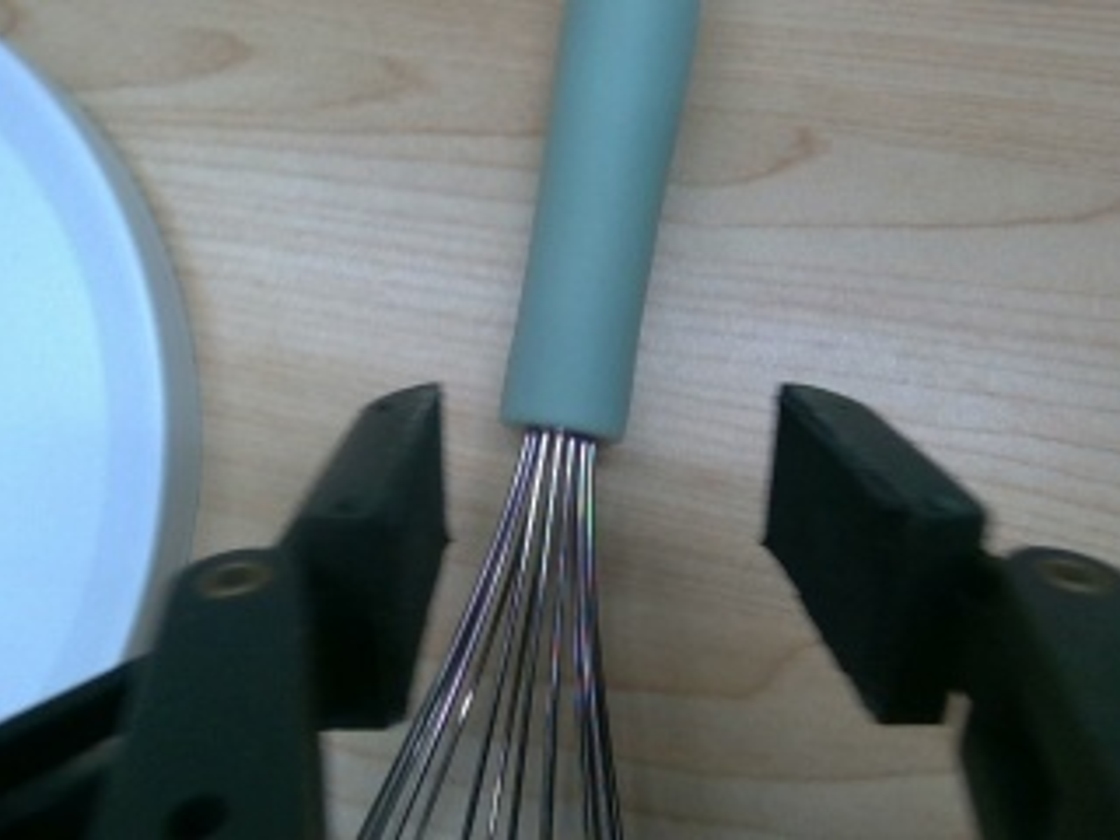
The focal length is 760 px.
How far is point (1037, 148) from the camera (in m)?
0.148
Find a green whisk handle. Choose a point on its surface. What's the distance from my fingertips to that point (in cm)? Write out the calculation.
Where the fingertips would meet: pixel (625, 464), depth ≈ 11.2 cm
Green whisk handle: pixel (624, 50), depth ≈ 12.8 cm
Ahead = object depth − fingertip depth = 12.8 − 11.2 = 1.6 cm
Right of the fingertips ≈ 0.1 cm
Down from the fingertips ≈ -6.9 cm
Distance = √(ahead² + right² + down²) = √(1.6² + 0.1² + (-6.9)²) = 7.1 cm
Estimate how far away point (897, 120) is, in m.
0.150
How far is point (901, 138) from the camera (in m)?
0.150
